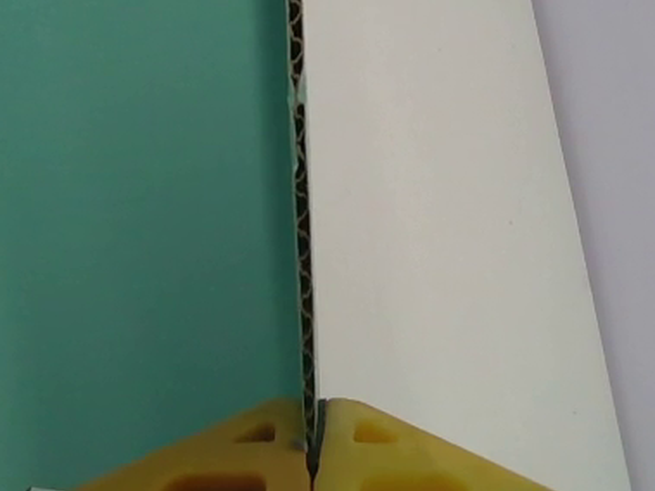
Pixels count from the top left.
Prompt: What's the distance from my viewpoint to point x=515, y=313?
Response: Depth: 42.5 cm.

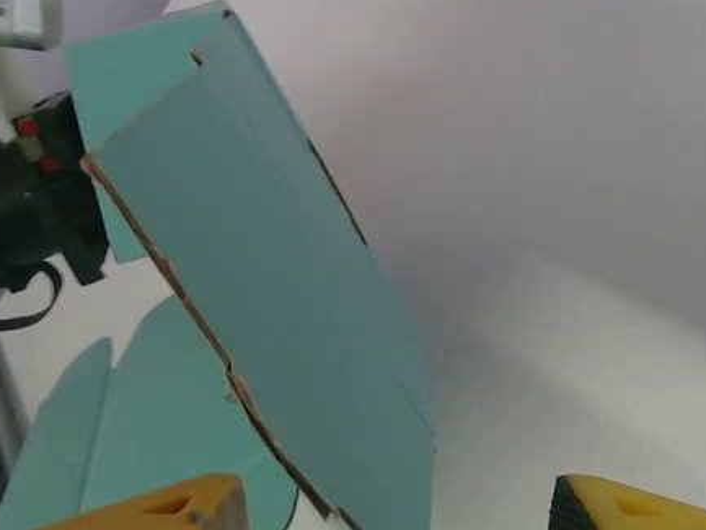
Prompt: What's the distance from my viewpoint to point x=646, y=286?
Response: Depth: 22.0 cm.

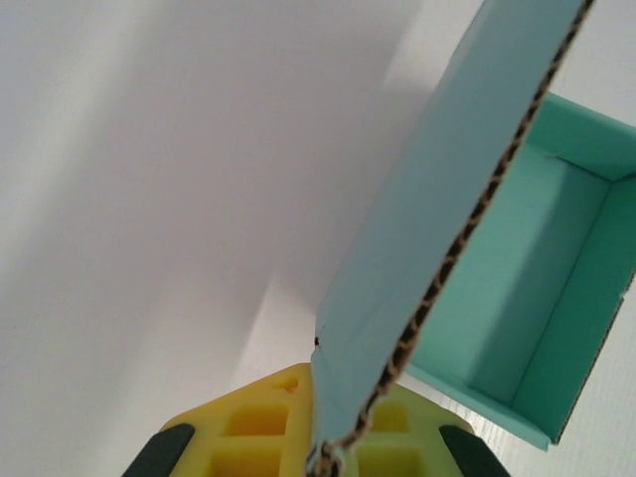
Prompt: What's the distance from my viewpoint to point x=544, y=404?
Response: Depth: 19.3 cm.

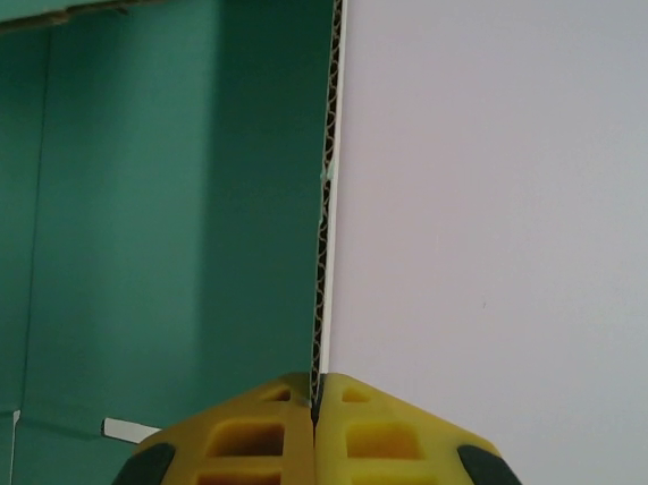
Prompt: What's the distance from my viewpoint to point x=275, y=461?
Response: Depth: 6.1 cm.

